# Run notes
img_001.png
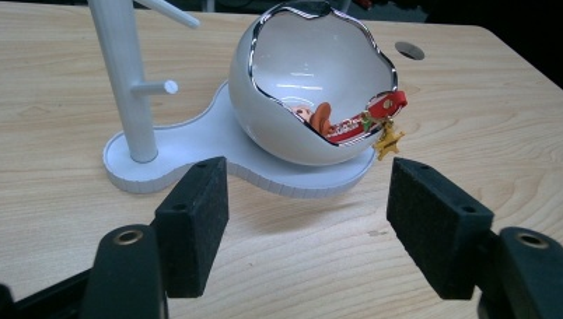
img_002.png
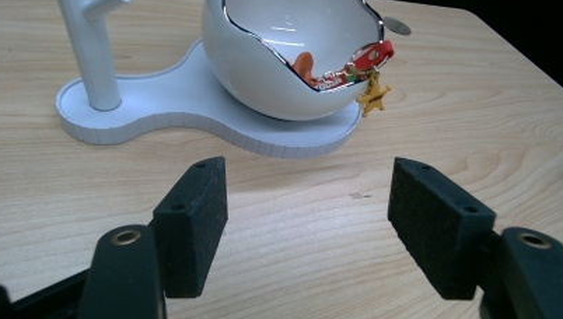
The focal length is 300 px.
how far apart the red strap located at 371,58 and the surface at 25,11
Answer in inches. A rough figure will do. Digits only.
12
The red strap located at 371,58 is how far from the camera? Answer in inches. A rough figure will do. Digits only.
9
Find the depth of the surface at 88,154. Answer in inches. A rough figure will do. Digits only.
8
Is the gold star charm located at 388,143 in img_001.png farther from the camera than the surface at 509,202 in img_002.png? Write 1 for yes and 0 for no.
0
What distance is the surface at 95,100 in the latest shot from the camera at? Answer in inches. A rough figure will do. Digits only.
8
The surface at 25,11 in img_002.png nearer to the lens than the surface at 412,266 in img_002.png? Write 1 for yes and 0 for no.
0
